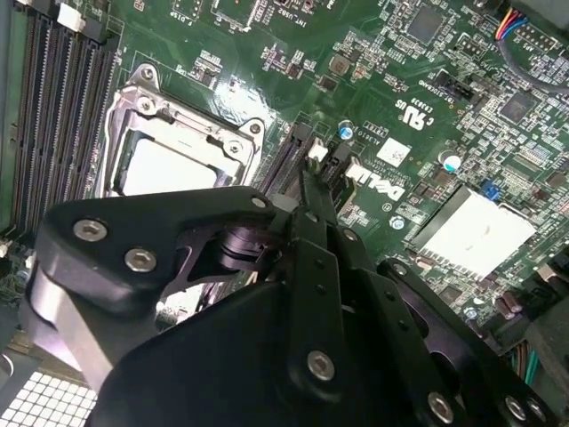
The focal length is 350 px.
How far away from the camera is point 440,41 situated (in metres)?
0.15

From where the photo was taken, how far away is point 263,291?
0.08 meters

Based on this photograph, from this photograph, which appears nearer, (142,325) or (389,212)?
(142,325)

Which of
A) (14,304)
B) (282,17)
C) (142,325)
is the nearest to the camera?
(142,325)

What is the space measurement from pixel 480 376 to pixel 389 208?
0.12 metres

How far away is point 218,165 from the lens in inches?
7.07

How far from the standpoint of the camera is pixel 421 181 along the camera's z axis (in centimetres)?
18.3

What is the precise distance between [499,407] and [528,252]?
0.16m

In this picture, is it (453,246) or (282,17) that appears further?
(453,246)

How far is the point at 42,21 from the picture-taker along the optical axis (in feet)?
0.49

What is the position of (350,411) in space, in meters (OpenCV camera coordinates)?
(0.012, 0.036, 0.062)

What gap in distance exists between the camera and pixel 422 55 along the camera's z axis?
152 mm

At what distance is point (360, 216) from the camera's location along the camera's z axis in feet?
0.65

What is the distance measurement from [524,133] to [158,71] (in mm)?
175

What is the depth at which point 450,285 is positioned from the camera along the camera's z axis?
218 mm

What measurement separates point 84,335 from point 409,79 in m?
0.16

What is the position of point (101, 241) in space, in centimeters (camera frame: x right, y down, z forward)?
(-3.7, 0.6, 7.1)

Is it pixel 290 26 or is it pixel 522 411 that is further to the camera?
pixel 290 26

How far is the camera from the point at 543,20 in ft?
0.47

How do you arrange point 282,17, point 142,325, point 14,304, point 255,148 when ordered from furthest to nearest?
1. point 14,304
2. point 255,148
3. point 282,17
4. point 142,325

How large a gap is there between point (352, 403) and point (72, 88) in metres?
0.18

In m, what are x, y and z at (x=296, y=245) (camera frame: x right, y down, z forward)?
(0.004, 0.010, 0.098)

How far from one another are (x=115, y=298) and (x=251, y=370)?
29mm
